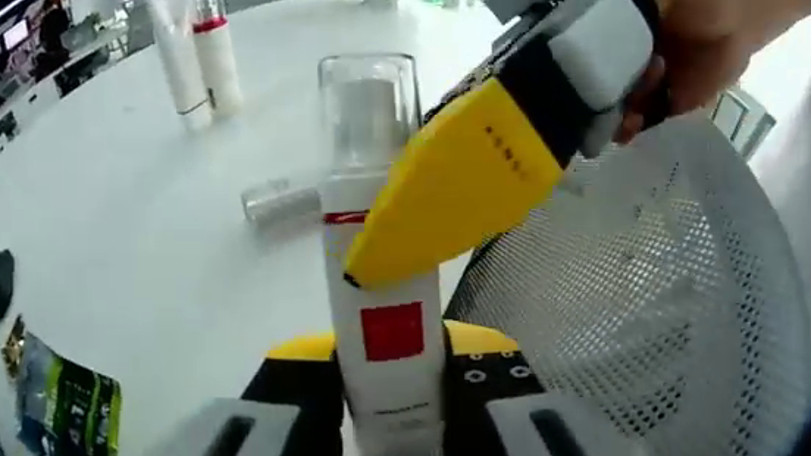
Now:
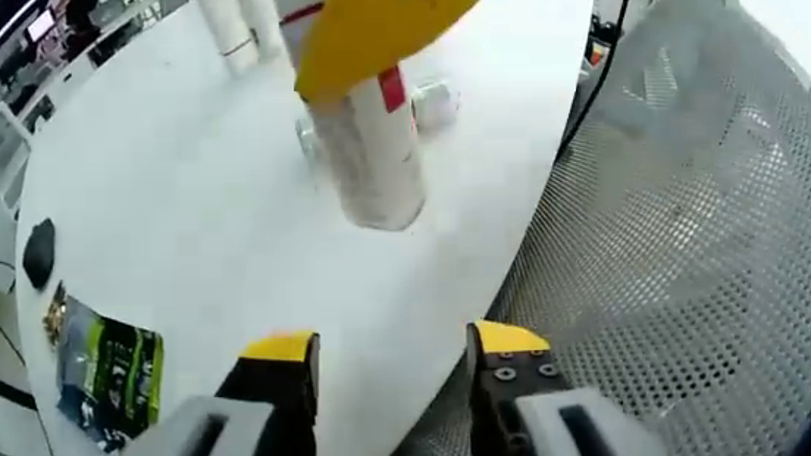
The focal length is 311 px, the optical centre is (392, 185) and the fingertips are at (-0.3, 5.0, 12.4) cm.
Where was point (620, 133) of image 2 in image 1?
[567, 192]
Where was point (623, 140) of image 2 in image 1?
[570, 197]
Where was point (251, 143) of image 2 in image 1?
[202, 205]
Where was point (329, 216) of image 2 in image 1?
[268, 283]
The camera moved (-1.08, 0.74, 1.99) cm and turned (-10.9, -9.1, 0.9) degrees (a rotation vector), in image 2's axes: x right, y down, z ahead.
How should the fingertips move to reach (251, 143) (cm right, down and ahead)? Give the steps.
Match in image 1: (202, 205)
Lens distortion: too large to triangulate
Estimated depth ≈ 24.8 cm
Right of the camera ≈ -12.2 cm
Down from the camera ≈ -3.6 cm
From the fingertips = (right, down, depth) - fingertips = (-12.2, -3.6, 24.8) - (-0.3, 5.0, 12.4) = (-11.9, -8.6, 12.4) cm
Between the fingers? no
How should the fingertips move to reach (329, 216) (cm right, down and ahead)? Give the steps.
Match in image 1: (268, 283)
Lens distortion: small
Corrected for the turn = (268, 283) rotated by (10.9, 9.1, -0.9) degrees = (327, 219)
Parallax in y = 219 - 216 = 3 px, too small to triangulate
Estimated depth ≈ 19.5 cm
Right of the camera = (x - centre x) · depth / focal length = (329 - 392) · 19.5 / 311 = -4.0 cm
Down from the camera = (y - centre y) · depth / focal length = (216 - 185) · 19.5 / 311 = 1.9 cm
From the fingertips = (right, down, depth) - fingertips = (-4.0, 1.9, 19.5) - (-0.3, 5.0, 12.4) = (-3.7, -3.1, 7.1) cm
Between the fingers? no
